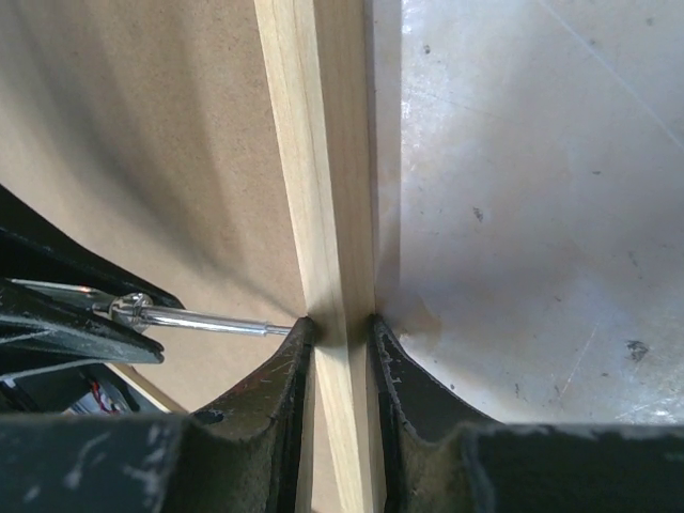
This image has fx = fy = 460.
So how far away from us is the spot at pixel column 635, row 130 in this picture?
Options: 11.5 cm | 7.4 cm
7.4 cm

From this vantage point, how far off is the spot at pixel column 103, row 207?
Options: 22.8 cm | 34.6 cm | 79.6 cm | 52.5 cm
22.8 cm

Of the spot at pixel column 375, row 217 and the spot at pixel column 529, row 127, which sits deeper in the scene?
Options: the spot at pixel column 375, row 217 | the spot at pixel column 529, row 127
the spot at pixel column 375, row 217

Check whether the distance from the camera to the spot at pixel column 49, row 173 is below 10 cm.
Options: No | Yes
No

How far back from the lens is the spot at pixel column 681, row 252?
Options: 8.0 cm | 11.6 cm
8.0 cm

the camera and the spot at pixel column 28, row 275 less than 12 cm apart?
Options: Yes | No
No

